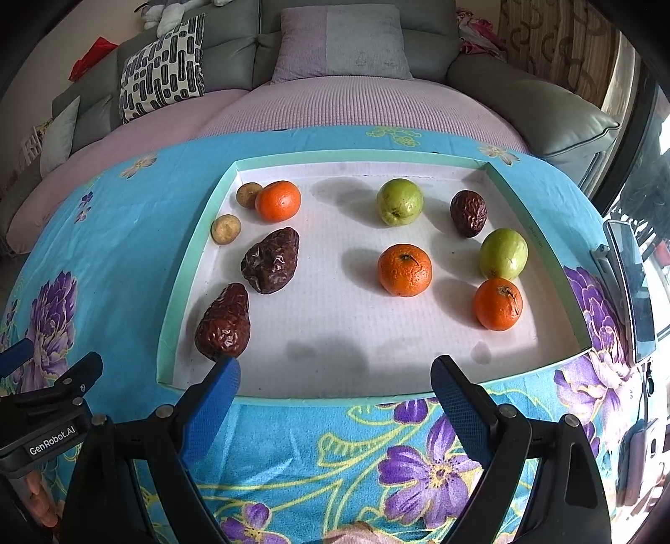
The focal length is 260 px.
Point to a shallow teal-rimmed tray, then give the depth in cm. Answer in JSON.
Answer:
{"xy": [197, 234], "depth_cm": 17.7}

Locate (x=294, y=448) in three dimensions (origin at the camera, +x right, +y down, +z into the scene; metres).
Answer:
(-0.022, 0.090, 0.123)

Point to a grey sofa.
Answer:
[565, 113]

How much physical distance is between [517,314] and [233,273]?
0.202m

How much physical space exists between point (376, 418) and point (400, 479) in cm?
4.1

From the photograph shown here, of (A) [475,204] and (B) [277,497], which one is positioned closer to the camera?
(B) [277,497]

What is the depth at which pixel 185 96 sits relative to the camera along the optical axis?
57.2 cm

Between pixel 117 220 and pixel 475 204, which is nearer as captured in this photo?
pixel 475 204

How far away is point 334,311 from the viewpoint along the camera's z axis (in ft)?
0.548

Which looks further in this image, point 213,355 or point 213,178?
point 213,178

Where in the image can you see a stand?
[612, 276]

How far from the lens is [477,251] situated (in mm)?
192

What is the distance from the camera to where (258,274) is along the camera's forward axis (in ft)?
0.513

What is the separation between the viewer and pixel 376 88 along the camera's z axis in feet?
1.443

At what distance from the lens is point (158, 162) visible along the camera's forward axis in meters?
0.315

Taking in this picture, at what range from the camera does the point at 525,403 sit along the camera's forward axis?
0.125 metres

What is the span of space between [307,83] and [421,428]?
0.693 m

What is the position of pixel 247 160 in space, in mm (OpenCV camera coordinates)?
(-90, -134, 234)

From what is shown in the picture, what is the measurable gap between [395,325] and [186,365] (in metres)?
0.140

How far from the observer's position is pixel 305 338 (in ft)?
0.518
